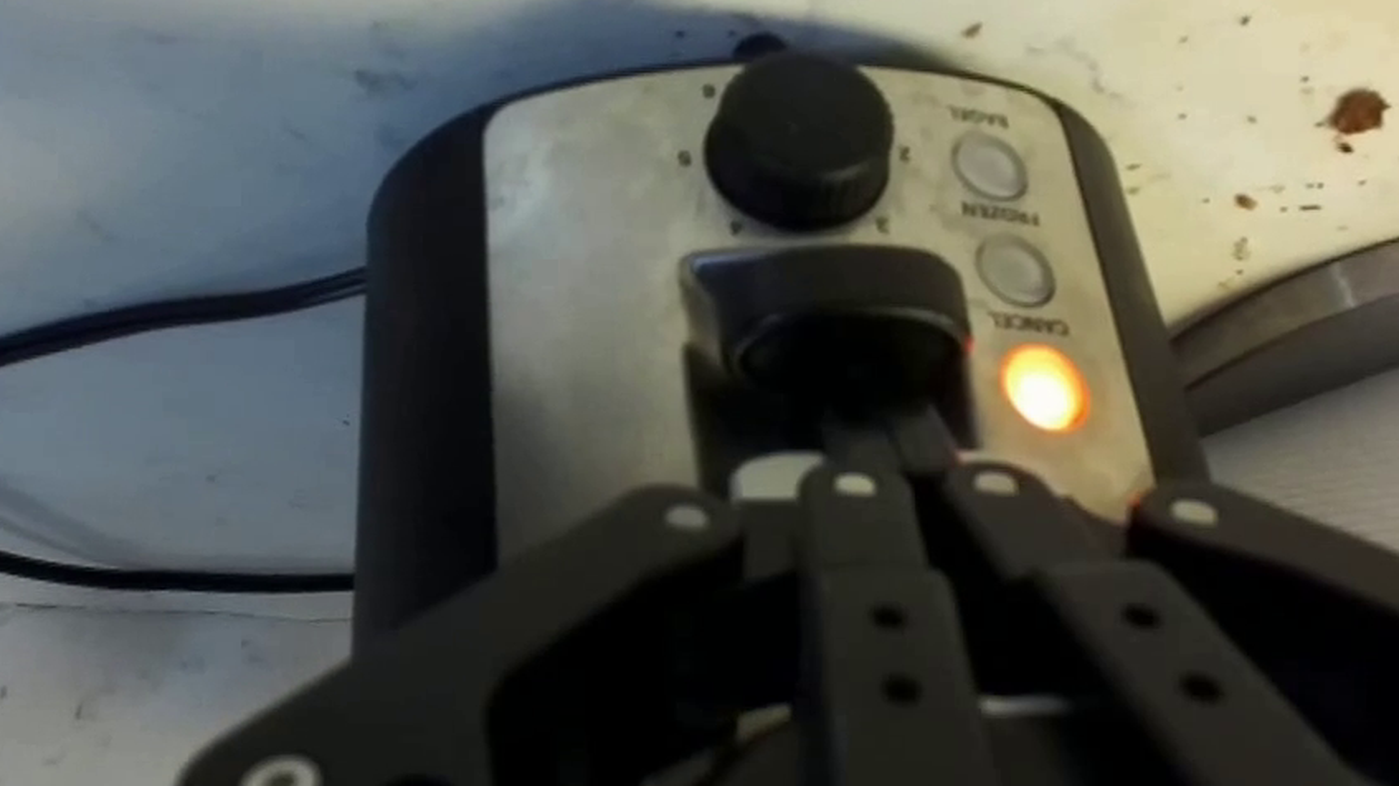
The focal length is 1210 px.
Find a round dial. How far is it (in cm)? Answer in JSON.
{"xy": [800, 144], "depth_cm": 18.1}
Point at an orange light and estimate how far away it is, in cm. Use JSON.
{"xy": [1044, 390], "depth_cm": 18.1}
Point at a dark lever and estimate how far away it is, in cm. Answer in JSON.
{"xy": [829, 293], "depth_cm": 16.9}
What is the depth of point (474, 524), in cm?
17.4
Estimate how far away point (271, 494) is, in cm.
38.9
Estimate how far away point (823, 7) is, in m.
0.217
